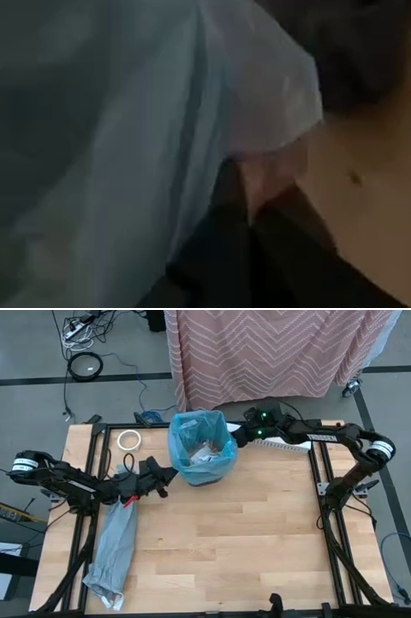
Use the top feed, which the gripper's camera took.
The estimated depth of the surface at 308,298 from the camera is 7.0 cm.
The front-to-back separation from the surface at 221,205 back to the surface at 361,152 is 15.4 cm.
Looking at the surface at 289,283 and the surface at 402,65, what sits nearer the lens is the surface at 289,283.
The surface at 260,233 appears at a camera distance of 9.0 cm.
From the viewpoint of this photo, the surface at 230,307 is 6.8 cm away.
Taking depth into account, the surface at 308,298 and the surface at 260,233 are 2.1 cm apart.
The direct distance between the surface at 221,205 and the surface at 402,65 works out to 18.0 cm.
